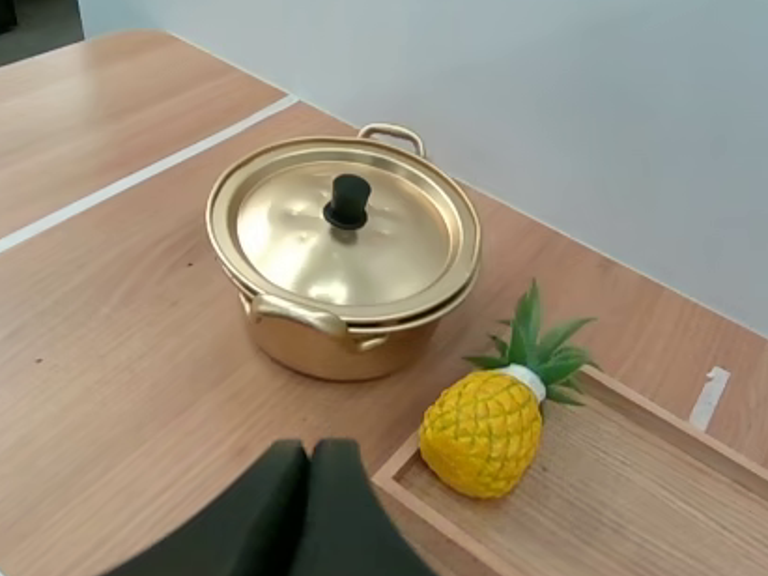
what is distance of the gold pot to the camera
0.427 m
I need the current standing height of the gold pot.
0.103 m
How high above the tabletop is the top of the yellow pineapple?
0.067 m
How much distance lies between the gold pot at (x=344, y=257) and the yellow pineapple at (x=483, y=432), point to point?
0.133 m
